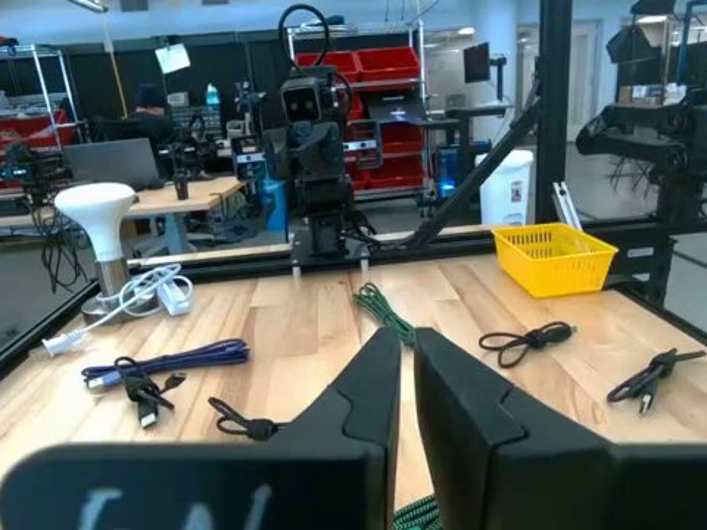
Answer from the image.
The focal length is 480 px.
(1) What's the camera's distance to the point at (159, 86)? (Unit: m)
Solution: Roughly 4.424 metres.
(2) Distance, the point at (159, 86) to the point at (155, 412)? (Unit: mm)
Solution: They're about 4665 millimetres apart.
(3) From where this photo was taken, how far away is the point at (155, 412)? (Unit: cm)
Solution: Around 42.2 centimetres.
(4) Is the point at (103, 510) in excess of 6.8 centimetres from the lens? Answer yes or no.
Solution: No.
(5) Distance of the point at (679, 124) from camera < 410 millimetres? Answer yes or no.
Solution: No.
